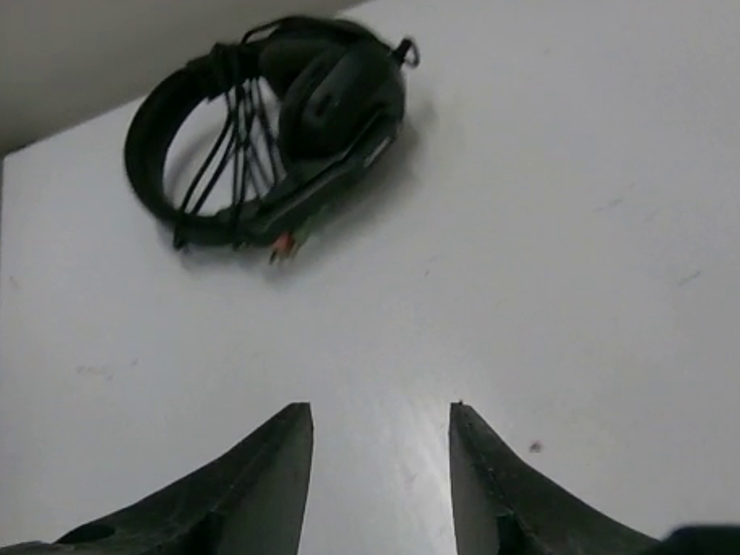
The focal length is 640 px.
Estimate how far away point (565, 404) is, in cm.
29.8
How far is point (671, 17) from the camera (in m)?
0.438
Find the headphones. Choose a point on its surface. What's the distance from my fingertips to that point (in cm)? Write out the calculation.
Where the fingertips would meet: pixel (377, 419), depth ≈ 14.9 cm
Headphones: pixel (335, 81), depth ≈ 35.8 cm
Forward = object depth - fingertip depth = 35.8 - 14.9 = 20.9 cm
Right of the fingertips ≈ -3.2 cm
Down from the fingertips ≈ -16.3 cm
Distance = √(forward² + right² + down²) = √(20.9² + (-3.2)² + (-16.3)²) = 26.7 cm
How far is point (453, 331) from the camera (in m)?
0.333
